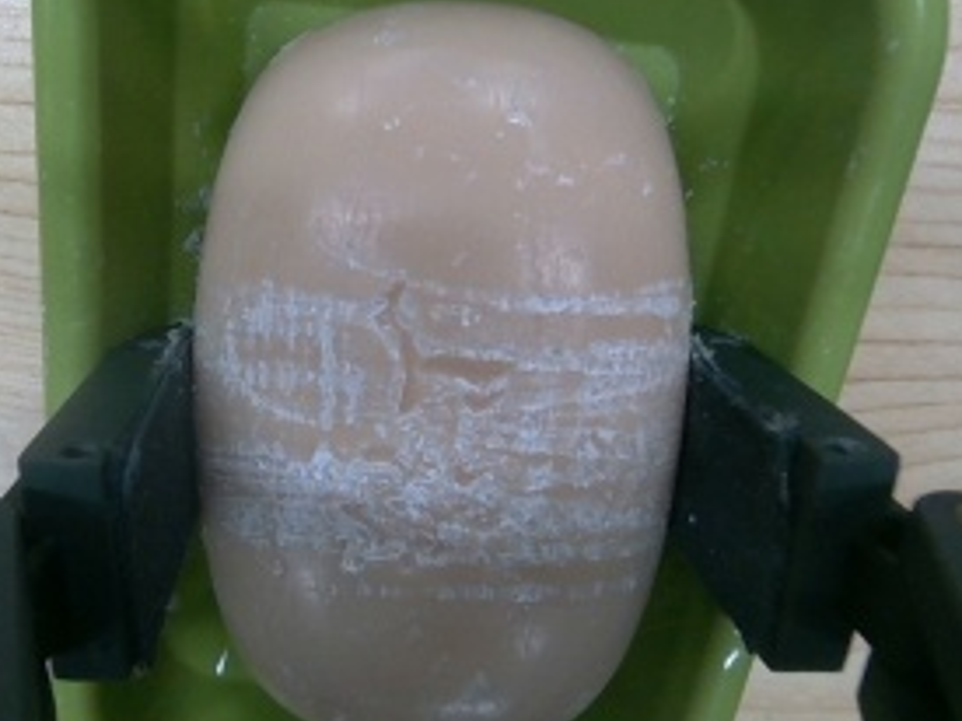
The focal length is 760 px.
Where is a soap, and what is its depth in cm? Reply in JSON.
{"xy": [446, 274], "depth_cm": 7.1}
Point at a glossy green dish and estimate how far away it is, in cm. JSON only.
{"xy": [781, 29], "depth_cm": 9.1}
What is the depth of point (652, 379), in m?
0.08
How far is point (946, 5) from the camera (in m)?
0.07
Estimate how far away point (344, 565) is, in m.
0.08
